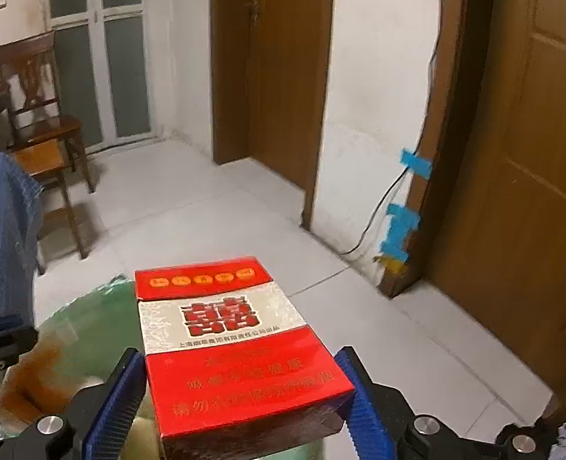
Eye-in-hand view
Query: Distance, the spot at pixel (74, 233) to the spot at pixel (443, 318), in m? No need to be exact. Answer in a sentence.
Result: From the spot at pixel (74, 233) to the spot at pixel (443, 318) it is 1.57 metres.
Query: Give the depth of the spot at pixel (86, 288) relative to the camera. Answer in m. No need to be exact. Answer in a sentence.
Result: In camera coordinates, the spot at pixel (86, 288) has a depth of 1.27 metres.
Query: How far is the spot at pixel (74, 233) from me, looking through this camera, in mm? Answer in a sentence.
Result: The distance between the lens and the spot at pixel (74, 233) is 1352 millimetres.
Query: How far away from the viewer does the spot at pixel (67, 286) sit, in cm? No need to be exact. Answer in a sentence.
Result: The spot at pixel (67, 286) has a depth from the camera of 126 centimetres.
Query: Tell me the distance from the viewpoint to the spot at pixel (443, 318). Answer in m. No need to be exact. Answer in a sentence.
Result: The distance from the camera to the spot at pixel (443, 318) is 1.29 metres.
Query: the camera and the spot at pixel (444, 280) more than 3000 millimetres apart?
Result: No.
